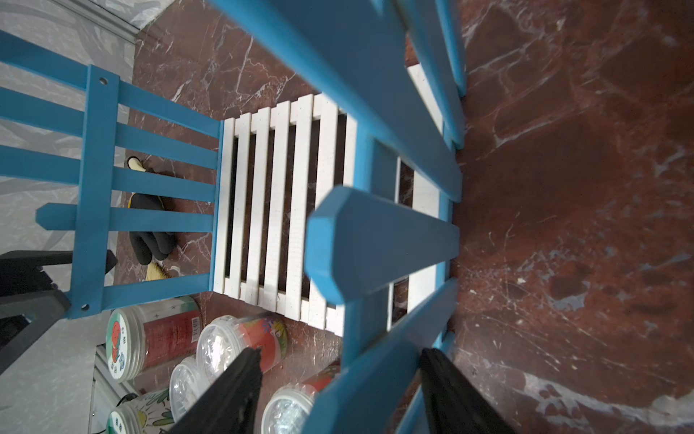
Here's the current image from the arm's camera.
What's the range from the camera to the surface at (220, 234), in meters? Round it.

Approx. 0.31 meters.

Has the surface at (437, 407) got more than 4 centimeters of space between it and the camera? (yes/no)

Yes.

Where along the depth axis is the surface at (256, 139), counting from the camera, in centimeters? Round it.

Approx. 29 centimeters.

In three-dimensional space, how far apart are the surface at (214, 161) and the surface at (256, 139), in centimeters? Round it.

Approx. 8 centimeters.

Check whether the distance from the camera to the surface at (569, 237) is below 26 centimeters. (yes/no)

Yes.

